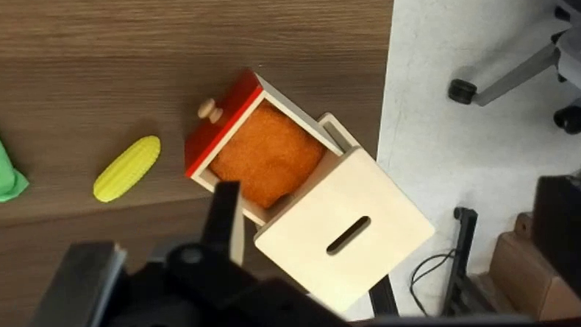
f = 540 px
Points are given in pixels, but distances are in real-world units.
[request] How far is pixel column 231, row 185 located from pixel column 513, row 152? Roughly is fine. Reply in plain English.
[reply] Straight-line distance, pixel column 231, row 185 to pixel column 513, row 152: 1730 millimetres.
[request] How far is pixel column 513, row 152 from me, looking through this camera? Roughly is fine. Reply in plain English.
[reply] The depth of pixel column 513, row 152 is 1715 millimetres.
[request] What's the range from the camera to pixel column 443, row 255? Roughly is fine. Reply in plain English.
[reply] The depth of pixel column 443, row 255 is 1854 millimetres.
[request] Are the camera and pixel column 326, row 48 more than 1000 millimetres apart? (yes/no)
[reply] no
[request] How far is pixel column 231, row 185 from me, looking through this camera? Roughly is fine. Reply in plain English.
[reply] The estimated depth of pixel column 231, row 185 from the camera is 148 millimetres.
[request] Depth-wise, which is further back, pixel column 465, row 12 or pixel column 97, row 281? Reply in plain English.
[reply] Depth comparison of pixel column 465, row 12 and pixel column 97, row 281: the farther is pixel column 465, row 12.
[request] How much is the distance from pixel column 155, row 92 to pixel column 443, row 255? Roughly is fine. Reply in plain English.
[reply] As the crow flies, pixel column 155, row 92 to pixel column 443, row 255 is 1491 millimetres.
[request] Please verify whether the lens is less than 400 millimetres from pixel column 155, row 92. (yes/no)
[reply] no
